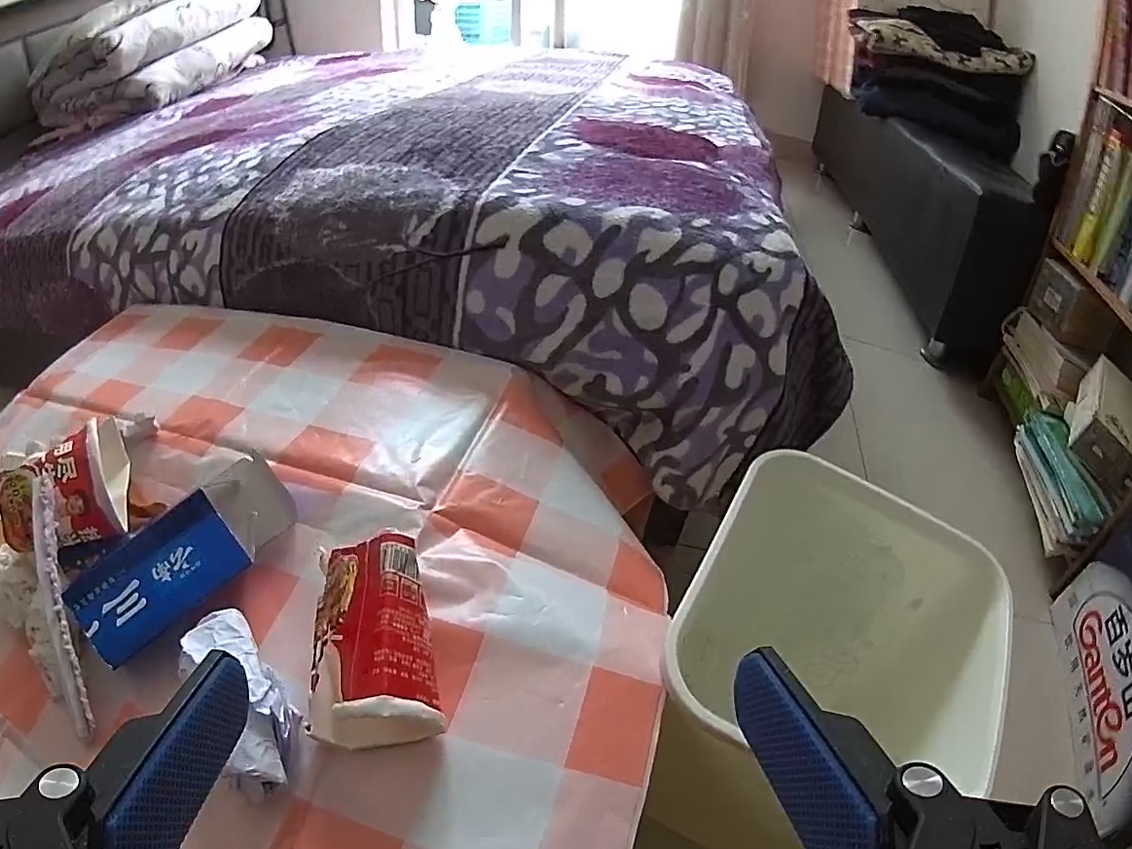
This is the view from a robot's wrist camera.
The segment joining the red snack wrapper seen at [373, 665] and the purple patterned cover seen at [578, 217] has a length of 375 mm.
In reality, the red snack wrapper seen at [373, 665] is 52 mm wide.
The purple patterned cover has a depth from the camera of 444 mm.
